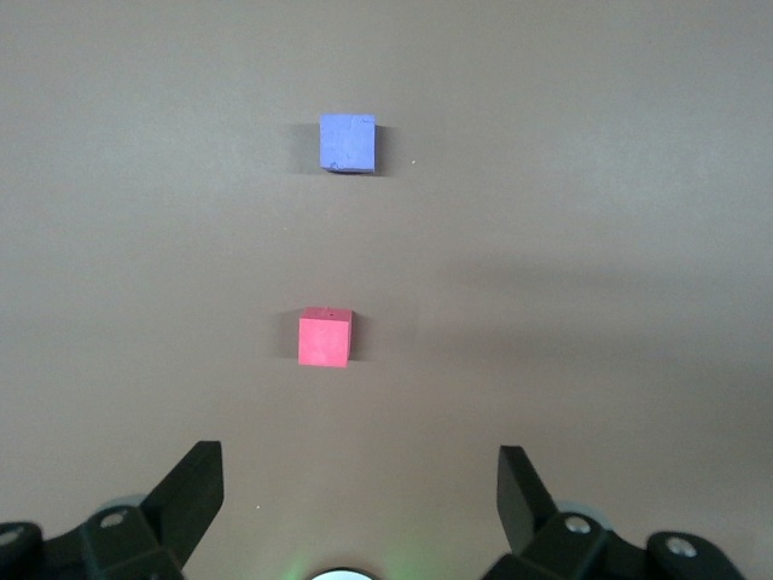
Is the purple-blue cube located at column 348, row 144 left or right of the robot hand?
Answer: left
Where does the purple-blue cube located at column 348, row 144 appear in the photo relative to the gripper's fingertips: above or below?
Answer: above
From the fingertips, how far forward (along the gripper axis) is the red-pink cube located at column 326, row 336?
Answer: 40.7 cm
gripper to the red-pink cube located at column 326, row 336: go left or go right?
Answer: left
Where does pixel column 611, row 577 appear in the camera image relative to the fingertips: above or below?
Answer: below
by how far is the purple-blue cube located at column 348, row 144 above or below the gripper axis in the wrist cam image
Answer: up by 20.0 cm
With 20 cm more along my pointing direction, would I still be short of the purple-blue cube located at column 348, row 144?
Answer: yes
